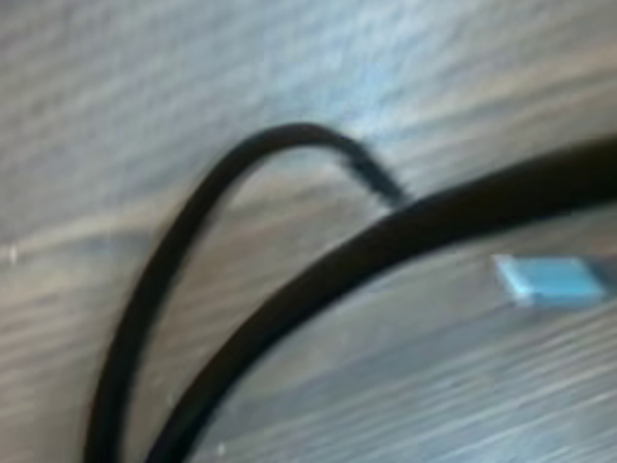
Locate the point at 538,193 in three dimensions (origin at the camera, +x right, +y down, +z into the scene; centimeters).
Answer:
(7.7, -1.3, 25.3)

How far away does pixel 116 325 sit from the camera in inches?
9.97

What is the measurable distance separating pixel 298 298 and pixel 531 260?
78 millimetres

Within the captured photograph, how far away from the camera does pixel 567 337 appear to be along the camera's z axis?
0.840ft

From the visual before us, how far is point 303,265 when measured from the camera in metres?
0.253

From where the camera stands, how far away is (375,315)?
25.5 cm

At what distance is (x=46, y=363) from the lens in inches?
9.98

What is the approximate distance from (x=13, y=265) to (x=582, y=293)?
0.182 m

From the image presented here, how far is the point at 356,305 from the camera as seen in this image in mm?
254

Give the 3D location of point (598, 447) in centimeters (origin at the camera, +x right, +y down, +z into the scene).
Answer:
(10.1, 7.6, 25.9)

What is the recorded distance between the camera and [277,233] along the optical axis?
0.252 metres

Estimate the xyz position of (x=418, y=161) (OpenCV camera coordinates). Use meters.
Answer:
(0.036, -0.022, 0.252)

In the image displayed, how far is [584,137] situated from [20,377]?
0.642ft

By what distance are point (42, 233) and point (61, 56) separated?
2.12 inches

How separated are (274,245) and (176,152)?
42 mm

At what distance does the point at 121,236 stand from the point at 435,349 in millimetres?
106

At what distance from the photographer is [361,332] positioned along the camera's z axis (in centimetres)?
25.5

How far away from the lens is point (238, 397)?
0.255m
